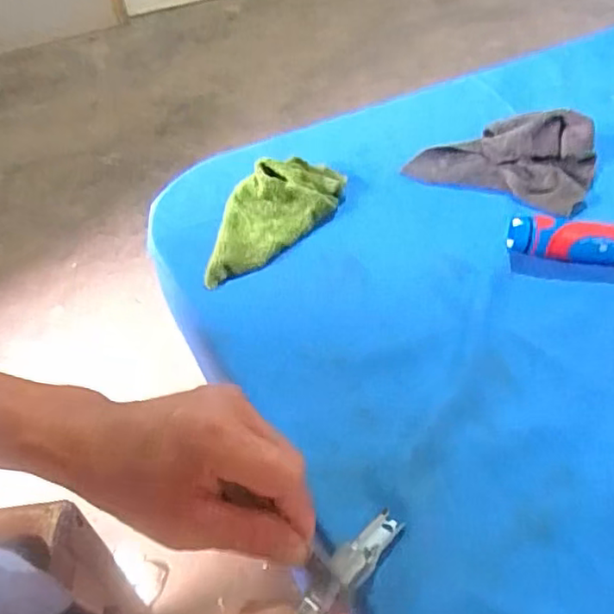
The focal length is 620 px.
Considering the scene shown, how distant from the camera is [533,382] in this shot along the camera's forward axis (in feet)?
1.325

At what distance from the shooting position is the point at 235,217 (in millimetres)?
511

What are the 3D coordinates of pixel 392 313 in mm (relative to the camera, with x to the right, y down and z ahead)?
(62, 5, 447)

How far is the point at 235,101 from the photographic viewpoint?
1.942m

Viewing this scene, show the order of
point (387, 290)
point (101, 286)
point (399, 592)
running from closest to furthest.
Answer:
point (399, 592) → point (387, 290) → point (101, 286)

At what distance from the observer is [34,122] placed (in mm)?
1816

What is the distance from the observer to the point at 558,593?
316mm

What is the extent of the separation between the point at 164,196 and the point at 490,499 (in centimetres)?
36.9

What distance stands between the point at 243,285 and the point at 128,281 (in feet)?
3.257

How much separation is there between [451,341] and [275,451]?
0.588 ft

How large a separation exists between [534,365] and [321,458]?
15.8cm

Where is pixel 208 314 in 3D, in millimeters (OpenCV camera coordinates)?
(-73, 5, 458)

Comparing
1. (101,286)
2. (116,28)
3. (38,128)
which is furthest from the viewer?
(116,28)

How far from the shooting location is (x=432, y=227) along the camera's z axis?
20.01 inches

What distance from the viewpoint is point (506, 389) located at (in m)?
0.400

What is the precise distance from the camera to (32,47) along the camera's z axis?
82.91 inches

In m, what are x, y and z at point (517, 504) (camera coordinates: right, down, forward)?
(0.119, 0.111, 0.347)

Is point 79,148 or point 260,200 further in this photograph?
point 79,148

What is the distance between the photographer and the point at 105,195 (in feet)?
5.120

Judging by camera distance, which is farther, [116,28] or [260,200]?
[116,28]

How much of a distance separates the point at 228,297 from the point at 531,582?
27.4cm

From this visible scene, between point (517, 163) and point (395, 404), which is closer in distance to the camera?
point (395, 404)

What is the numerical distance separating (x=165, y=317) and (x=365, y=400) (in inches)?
39.81
